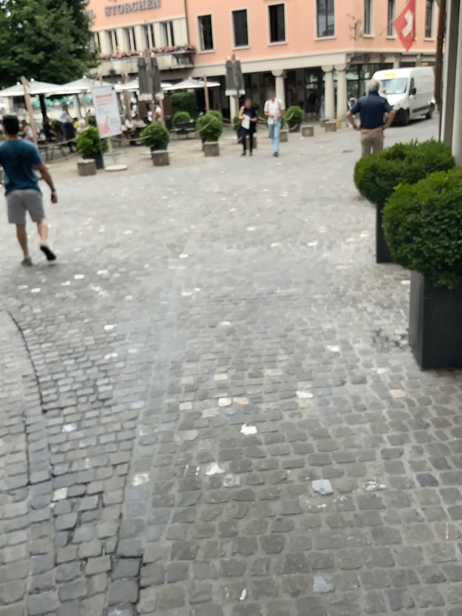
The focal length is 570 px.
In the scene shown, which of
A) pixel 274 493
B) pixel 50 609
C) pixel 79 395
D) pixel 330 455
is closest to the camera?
pixel 50 609

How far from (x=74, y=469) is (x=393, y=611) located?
5.27 ft

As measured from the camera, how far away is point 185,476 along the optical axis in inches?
104

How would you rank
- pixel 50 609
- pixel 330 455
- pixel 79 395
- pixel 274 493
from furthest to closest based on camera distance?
pixel 79 395
pixel 330 455
pixel 274 493
pixel 50 609

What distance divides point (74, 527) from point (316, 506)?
1.01 m

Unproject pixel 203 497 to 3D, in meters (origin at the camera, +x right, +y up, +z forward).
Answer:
(-0.12, -0.83, 2.47)

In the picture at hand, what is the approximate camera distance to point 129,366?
152 inches

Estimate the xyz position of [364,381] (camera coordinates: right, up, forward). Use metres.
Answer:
(0.79, -0.44, 3.37)

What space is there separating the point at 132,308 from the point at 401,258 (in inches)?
100

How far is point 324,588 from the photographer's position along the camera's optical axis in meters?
1.94

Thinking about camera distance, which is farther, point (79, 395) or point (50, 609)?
point (79, 395)

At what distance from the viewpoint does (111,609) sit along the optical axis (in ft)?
6.37

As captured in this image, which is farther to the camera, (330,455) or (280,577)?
(330,455)

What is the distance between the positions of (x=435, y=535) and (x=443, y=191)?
6.12ft

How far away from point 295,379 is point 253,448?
30.4 inches

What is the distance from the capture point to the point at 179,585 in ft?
6.60

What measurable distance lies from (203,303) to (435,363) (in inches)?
87.0

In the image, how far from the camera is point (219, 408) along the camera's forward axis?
3228 millimetres

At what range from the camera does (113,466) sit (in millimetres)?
2759

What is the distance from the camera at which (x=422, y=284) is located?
3.26 metres

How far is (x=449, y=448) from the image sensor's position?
2629 mm

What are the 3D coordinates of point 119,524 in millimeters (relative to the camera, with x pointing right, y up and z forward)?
(-463, -896, 2352)

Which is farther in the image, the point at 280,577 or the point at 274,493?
the point at 274,493
